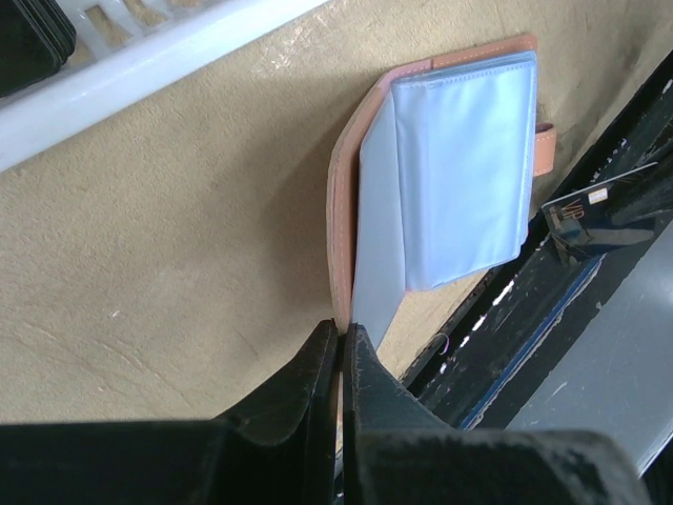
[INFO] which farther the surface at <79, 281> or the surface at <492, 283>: the surface at <492, 283>
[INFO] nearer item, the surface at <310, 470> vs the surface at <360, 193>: the surface at <310, 470>
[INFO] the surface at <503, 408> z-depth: 12.3 inches
